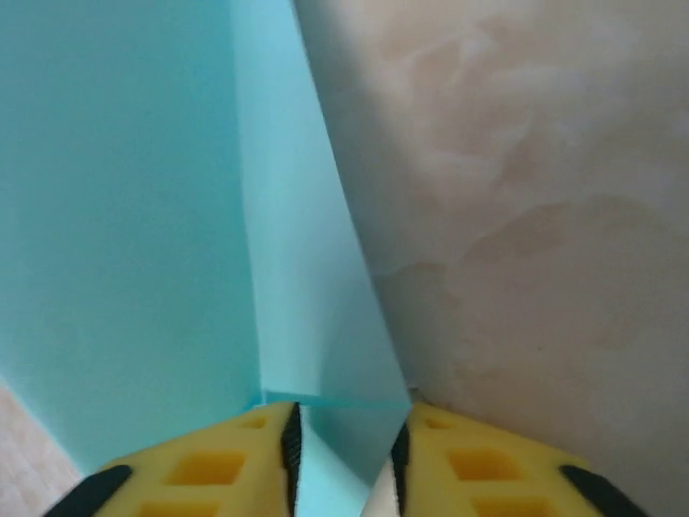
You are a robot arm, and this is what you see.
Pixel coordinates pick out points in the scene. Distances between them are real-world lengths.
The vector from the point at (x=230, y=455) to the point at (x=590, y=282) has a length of 2.6 in.
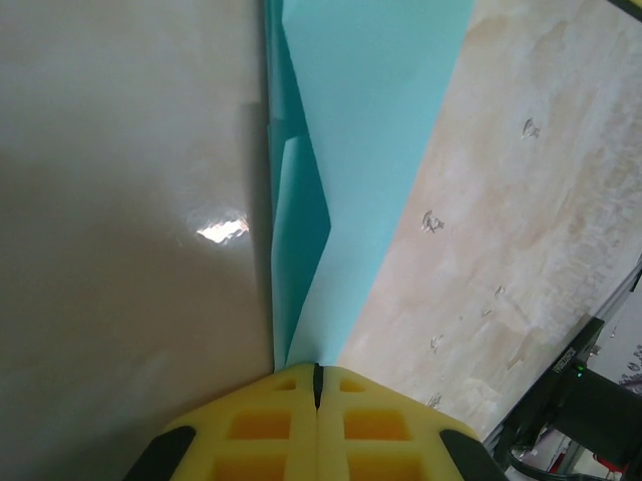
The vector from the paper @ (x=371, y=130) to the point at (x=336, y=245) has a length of 0.9 in.
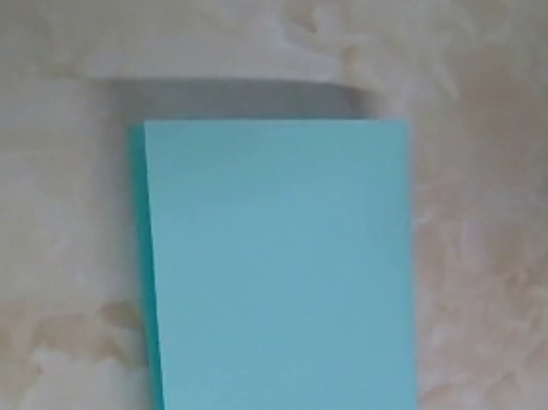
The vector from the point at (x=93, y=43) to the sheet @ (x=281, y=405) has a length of 4.8 in.
